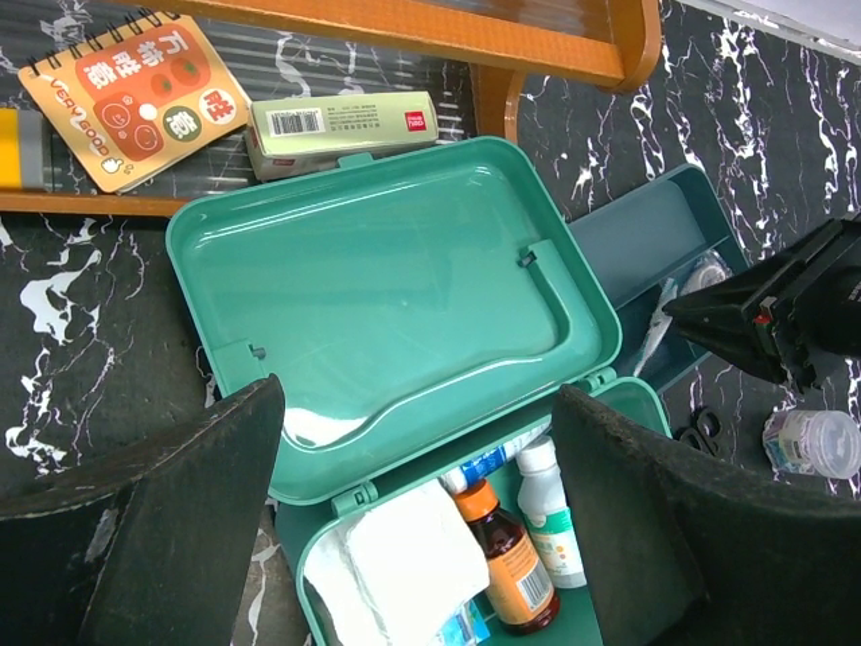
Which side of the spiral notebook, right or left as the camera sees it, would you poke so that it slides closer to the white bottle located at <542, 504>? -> left
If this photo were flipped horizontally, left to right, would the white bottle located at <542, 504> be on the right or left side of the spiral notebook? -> left
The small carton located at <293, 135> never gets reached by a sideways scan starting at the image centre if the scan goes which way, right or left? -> right
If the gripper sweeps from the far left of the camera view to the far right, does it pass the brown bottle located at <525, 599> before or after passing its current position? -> after
